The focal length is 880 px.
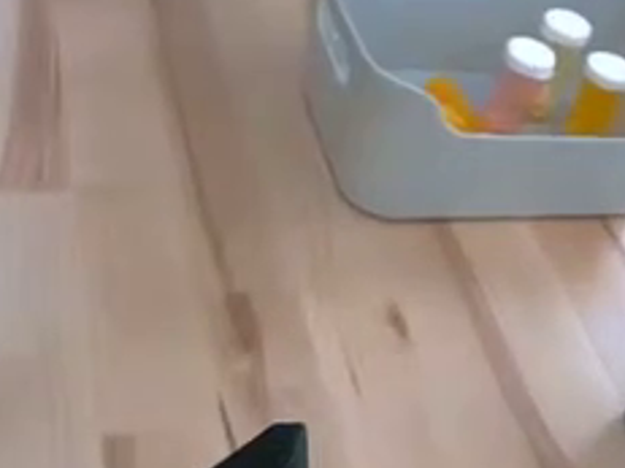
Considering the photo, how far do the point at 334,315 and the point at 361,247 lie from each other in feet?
0.148

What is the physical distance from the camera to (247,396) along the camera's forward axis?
339 mm

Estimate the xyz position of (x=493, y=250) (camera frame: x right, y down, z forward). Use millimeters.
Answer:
(89, 8, 426)

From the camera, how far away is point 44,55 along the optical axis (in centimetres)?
47.0

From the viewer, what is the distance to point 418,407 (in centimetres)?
34.9

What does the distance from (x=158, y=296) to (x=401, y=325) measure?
102 mm

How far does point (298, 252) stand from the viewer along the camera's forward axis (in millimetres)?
400

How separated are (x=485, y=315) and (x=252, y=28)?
23.1 centimetres

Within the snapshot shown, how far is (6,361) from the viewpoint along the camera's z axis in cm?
33.2

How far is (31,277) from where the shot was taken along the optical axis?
0.364m

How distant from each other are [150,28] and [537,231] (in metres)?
0.238

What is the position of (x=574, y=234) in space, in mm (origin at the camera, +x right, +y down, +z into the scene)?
(136, 0, 447)

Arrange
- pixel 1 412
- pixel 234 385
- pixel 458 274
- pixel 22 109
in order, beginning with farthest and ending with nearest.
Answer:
pixel 22 109 > pixel 458 274 > pixel 234 385 > pixel 1 412

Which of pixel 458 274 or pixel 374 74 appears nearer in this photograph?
pixel 374 74

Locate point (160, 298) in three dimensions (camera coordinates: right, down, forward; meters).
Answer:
(-0.060, 0.027, 0.367)

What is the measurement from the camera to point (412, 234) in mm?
424

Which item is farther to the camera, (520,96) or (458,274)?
(520,96)

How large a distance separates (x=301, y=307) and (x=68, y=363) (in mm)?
96

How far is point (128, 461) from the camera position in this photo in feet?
1.017

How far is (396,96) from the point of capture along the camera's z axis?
0.375 m

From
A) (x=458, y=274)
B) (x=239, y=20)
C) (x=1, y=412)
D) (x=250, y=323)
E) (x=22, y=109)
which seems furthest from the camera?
(x=239, y=20)

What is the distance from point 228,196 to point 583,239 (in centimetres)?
18.0

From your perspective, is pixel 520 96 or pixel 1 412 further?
pixel 520 96
